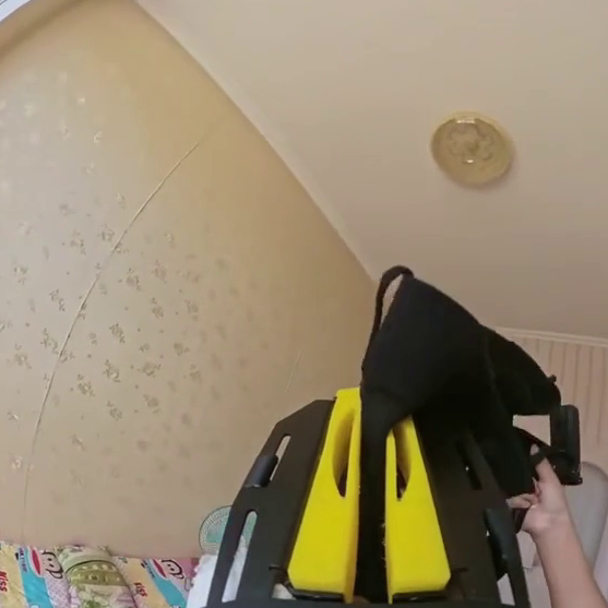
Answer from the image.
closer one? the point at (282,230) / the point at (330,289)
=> point at (282,230)
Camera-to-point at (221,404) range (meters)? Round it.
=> 1.7
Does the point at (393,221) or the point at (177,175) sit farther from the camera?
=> point at (393,221)
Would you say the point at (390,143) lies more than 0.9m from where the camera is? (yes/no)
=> Yes.
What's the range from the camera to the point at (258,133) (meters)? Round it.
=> 1.9
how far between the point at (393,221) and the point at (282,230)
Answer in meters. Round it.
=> 0.8
